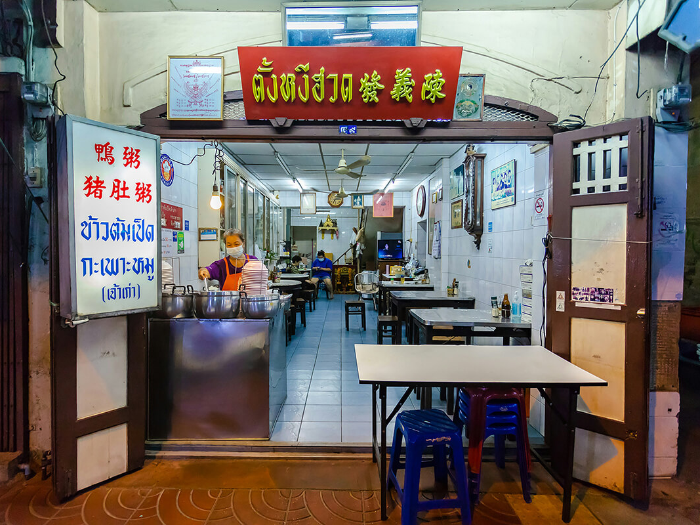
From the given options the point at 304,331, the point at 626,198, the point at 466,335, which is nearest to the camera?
the point at 626,198

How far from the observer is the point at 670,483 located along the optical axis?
271 centimetres

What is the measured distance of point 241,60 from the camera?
2619mm

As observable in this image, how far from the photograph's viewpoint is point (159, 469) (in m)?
2.75

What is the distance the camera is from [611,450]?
259 centimetres

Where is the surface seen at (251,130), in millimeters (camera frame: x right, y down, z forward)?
(-751, -1004, 2807)

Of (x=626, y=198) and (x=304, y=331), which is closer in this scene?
(x=626, y=198)

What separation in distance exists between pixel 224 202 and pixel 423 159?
3.60 m

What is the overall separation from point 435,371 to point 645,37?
8.86ft

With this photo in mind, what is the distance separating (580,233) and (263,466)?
288 centimetres

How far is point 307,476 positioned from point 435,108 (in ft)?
9.33

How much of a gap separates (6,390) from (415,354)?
2.99 metres

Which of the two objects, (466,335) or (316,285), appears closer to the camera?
(466,335)

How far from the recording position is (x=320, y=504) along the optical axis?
240 centimetres

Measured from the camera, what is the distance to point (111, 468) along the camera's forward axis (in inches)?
103

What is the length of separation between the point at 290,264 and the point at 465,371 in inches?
369

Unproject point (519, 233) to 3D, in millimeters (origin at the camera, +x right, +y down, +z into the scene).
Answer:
(1715, -288, 3839)

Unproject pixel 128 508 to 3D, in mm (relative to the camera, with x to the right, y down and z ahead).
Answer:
(-1412, 1572, 2328)

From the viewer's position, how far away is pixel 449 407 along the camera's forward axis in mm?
3651

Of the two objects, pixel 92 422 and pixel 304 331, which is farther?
pixel 304 331

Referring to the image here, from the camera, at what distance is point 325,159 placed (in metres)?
7.04

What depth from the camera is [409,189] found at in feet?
34.3

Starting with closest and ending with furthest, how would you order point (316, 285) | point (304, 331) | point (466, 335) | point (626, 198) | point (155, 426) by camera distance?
point (626, 198), point (155, 426), point (466, 335), point (304, 331), point (316, 285)
